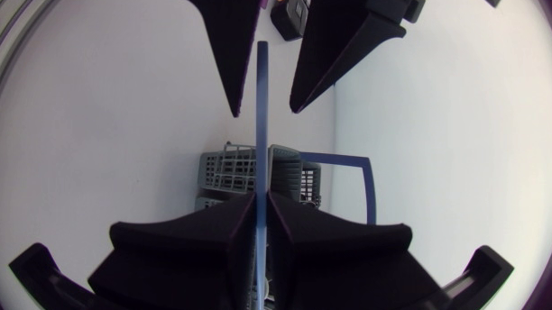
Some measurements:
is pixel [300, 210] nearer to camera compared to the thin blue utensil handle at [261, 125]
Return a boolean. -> True
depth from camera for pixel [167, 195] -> 22.3 cm.
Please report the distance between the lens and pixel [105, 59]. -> 14.8 cm.
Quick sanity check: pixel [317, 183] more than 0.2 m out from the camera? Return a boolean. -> True
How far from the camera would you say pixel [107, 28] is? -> 14.0 cm.
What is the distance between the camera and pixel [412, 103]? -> 68.3 cm.
